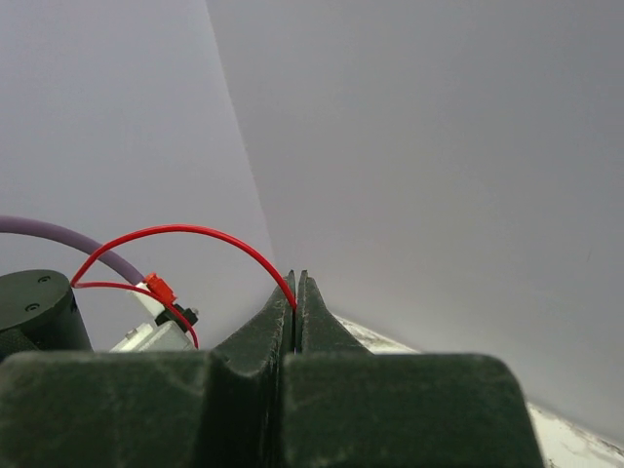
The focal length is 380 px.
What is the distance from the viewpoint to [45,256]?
1.988ft

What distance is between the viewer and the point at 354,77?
2.010ft

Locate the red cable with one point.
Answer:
(185,228)

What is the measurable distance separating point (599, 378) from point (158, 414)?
2.415 feet

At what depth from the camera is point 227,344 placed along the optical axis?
0.09 meters

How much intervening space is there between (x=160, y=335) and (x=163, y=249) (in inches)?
24.85

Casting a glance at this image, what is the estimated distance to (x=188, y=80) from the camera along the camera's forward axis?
0.72 m

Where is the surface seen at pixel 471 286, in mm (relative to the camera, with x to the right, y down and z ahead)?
(270, 86, 656)

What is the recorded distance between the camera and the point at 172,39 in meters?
0.68

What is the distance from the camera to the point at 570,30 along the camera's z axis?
1.356 ft

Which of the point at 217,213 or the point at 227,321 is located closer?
the point at 217,213

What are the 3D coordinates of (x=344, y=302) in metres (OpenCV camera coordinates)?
(0.072, 0.159, 0.918)

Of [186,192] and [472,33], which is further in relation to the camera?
[186,192]

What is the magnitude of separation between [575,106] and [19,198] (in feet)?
2.49

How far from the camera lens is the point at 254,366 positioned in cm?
6.9

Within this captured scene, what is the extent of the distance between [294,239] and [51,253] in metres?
0.49

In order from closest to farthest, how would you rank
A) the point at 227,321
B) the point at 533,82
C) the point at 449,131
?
the point at 533,82 < the point at 449,131 < the point at 227,321

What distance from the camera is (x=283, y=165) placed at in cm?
82.8
